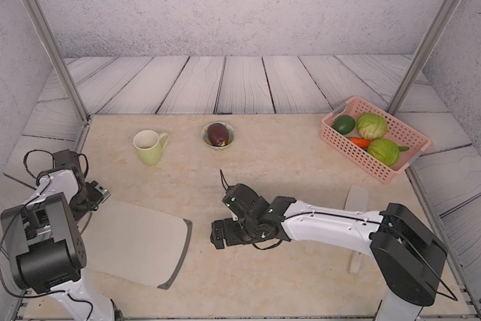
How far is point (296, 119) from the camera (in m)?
1.233
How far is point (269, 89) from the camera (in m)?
1.185
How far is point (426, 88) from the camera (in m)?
1.056
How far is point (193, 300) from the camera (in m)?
0.820
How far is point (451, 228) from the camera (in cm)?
95.6
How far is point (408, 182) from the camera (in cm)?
104.6
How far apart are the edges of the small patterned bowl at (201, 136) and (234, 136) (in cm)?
11.6
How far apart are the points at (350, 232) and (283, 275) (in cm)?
40.4
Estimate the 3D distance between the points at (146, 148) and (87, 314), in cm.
51.9
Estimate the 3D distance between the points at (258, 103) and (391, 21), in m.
0.500
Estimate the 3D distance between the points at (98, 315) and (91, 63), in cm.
79.2
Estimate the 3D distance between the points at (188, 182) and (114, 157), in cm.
28.3
